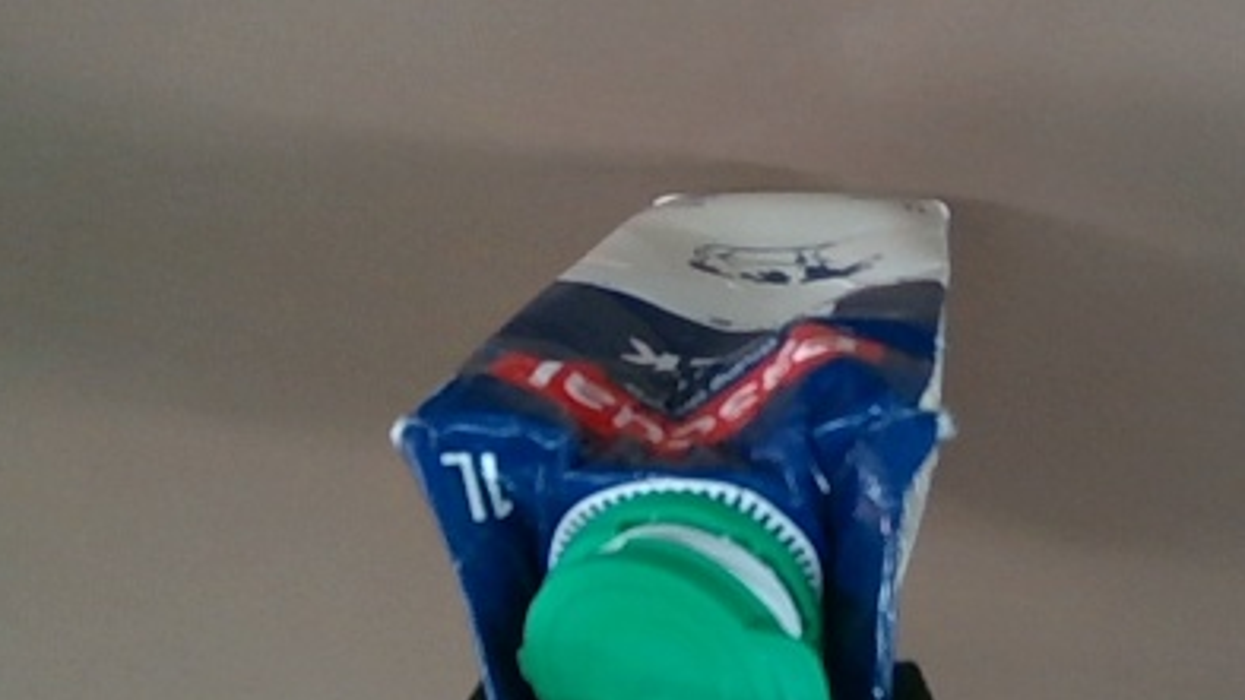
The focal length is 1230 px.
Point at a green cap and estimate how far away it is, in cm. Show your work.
Location: (670, 657)
Edges: (520, 657), (820, 631)
Apparent size = sqrt((820 - 520)^2 + (657 - 631)^2) = 301 px
True size: about 3.0 cm
Distance = focal length * true size / apparent size = 1230 * 3.0 / 301 = 12.3 cm
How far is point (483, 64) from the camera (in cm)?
34.2
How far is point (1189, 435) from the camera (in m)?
0.377
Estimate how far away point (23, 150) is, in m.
0.350
